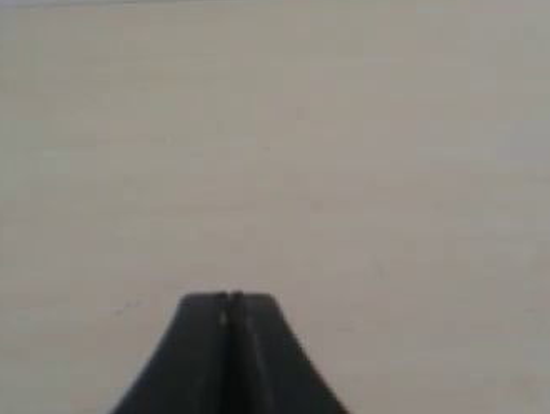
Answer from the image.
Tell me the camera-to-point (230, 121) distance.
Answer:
0.522 m.
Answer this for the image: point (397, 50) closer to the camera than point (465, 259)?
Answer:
No.
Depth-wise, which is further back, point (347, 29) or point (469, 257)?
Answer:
Point (347, 29).
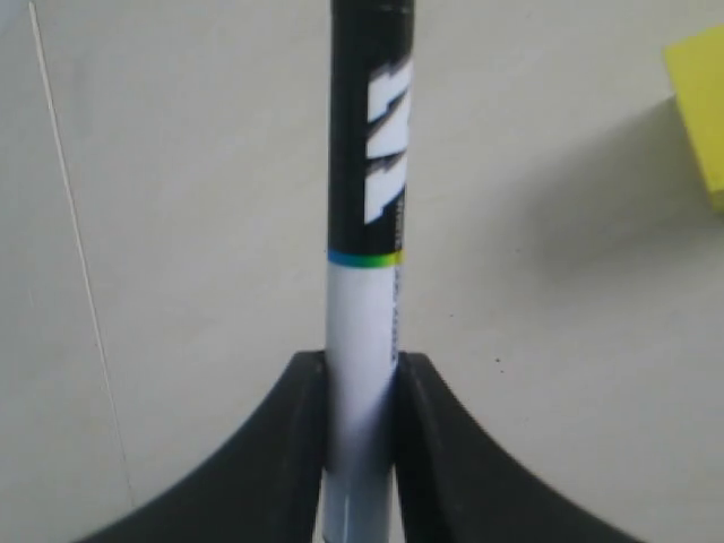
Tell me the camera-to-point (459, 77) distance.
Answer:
0.324 m.
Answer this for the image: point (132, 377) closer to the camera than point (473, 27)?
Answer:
No.
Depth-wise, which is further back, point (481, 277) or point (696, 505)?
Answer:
Point (481, 277).
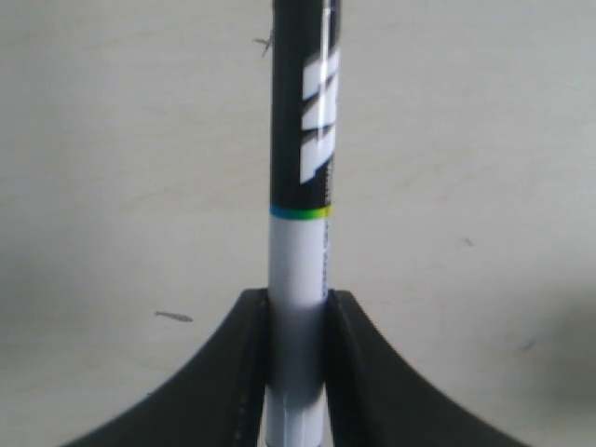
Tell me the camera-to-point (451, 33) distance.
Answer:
0.167 m.
